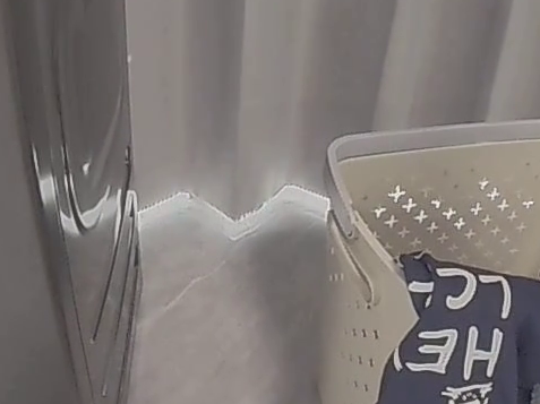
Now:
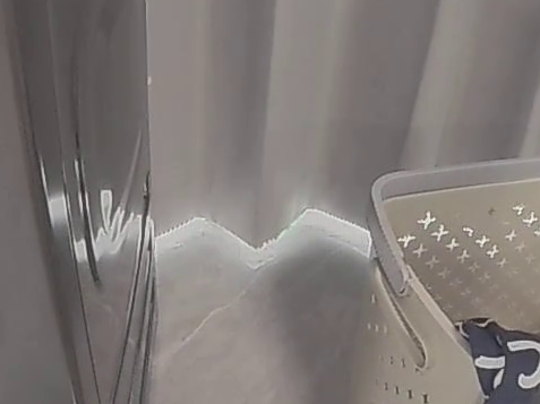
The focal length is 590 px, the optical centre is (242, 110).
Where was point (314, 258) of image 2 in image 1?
[291, 231]
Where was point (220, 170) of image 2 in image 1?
[199, 146]
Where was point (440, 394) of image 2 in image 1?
[386, 326]
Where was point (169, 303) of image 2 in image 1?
[153, 273]
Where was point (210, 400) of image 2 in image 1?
[190, 358]
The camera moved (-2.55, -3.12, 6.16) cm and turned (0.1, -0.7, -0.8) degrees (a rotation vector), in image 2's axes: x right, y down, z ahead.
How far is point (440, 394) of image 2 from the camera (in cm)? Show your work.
In image 1: (386, 326)
Lens distortion: too large to triangulate
Depth ~ 40.6 cm
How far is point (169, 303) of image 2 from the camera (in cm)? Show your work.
In image 1: (153, 273)
Lens distortion: too large to triangulate
Depth ~ 86.6 cm
